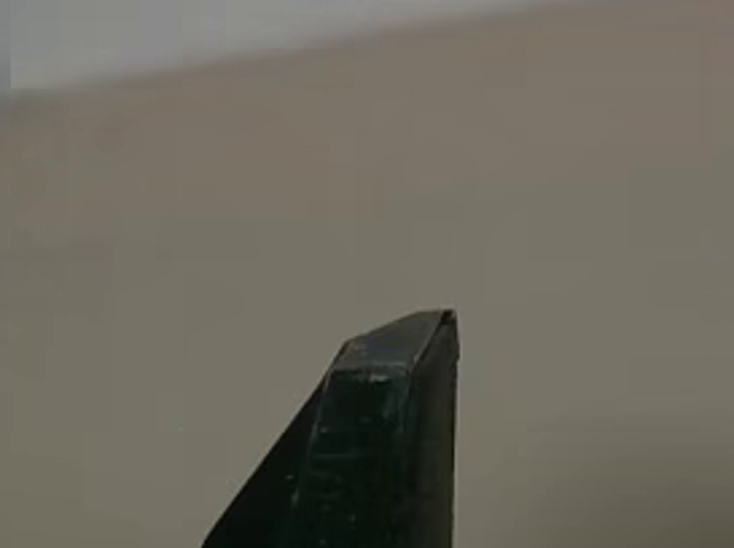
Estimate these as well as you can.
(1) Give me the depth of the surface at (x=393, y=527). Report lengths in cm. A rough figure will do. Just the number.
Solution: 7
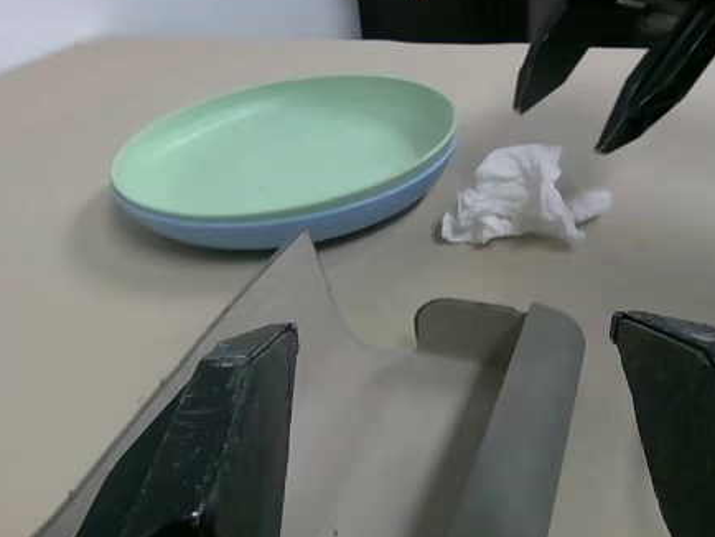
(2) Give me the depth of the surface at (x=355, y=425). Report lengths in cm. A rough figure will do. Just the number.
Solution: 20
